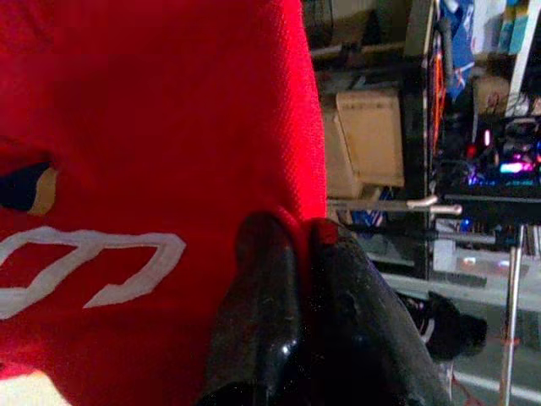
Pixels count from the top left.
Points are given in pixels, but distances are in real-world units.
Between the spot at <519, 30> and the spot at <273, 64>, the distance is 152 centimetres.
From the lens, the spot at <519, 30> is about 120 centimetres away.
The spot at <238, 282> appears at a camera distance of 7 centimetres.
Checking the spot at <428, 23> against the spot at <265, 153>, the farther from the camera turns out to be the spot at <428, 23>.
In terms of distance to the camera, between the spot at <64, 41> and the spot at <273, 64> the larger belongs to the spot at <64, 41>.
The spot at <428, 23> lies at a distance from the spot at <238, 282> of about 114 centimetres.
The straight-line distance between the spot at <265, 153> and the spot at <64, 41> is 14 centimetres.
The spot at <322, 282> has a depth from the camera of 7 centimetres.
